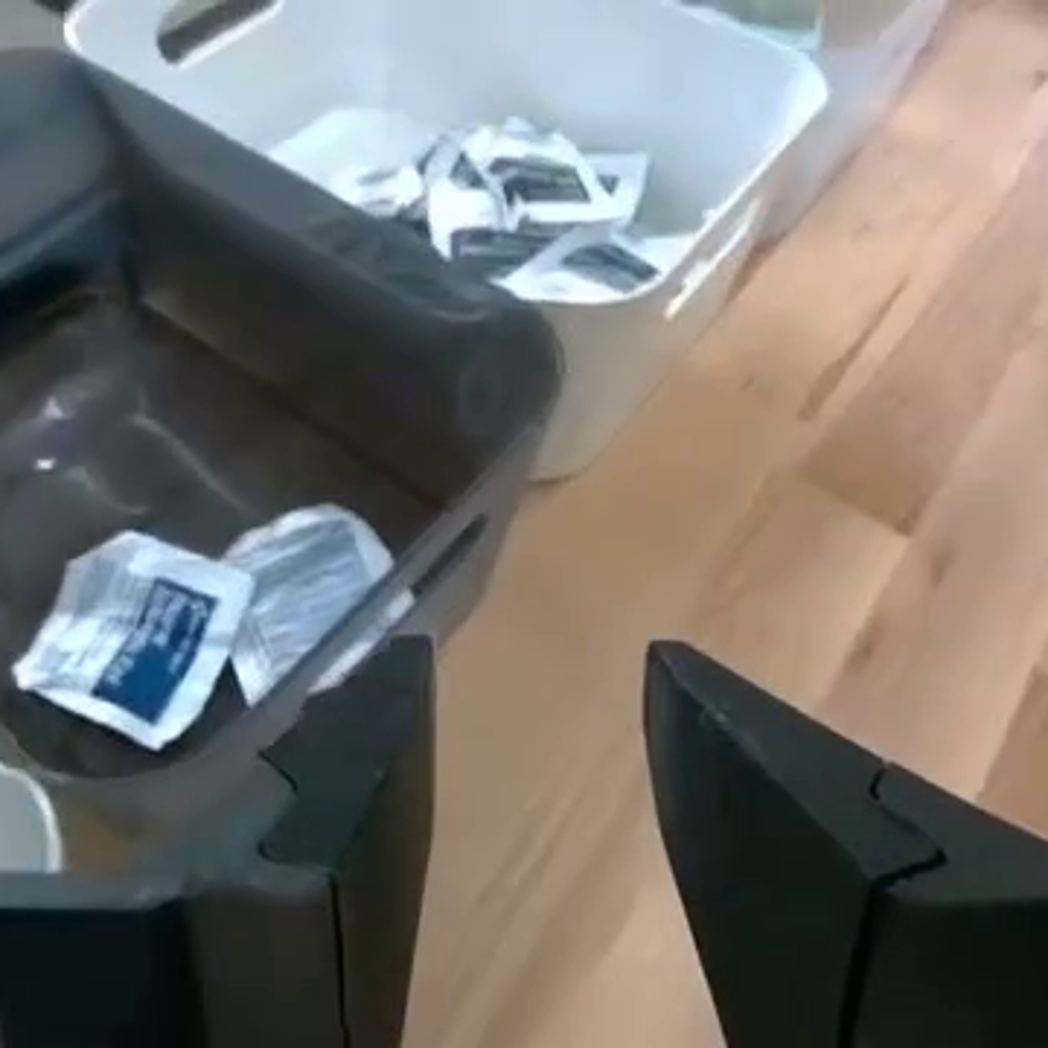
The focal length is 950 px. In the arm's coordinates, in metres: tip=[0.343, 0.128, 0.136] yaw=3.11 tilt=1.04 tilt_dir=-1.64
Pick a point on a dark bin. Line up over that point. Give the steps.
Dark bin: at (82, 438)
Spot straight below the gripper: (470, 991)
Offset right in the image ≈ -0.121 m
Offset up in the image ≈ 0.151 m
Image right, in the arm's axes = (cos(yaw), sin(yaw)) = (cos(3.11), sin(3.11)) = (-1.000, 0.032)
Image up, in the arm's axes = (-sin(yaw), cos(yaw)) = (-0.032, -1.000)
Move = offset right * image right + offset up * image up = -0.121 * (-1.000, 0.032) + 0.151 * (-0.032, -1.000) = (0.116, -0.155) m
Target = tip + move = (0.343, 0.128) + (0.116, -0.155) = (0.459, -0.027) m
Distance to move = sqrt(0.116^2 + (-0.155)^2) = 0.194 m
Already lined up (within 0.02 m)? 0.194 >= 0.02, so no
